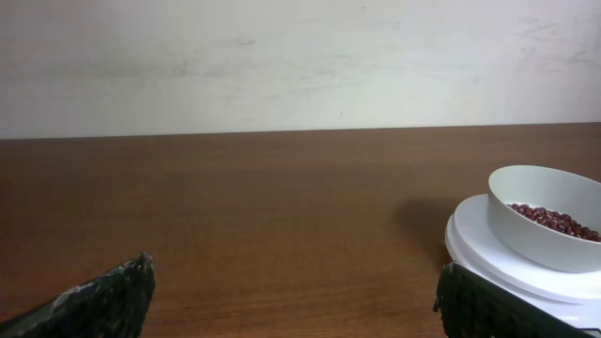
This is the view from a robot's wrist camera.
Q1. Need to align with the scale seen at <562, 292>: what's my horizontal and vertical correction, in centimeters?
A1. 21.7 cm to the right, 13.0 cm down

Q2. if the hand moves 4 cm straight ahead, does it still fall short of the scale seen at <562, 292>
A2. yes

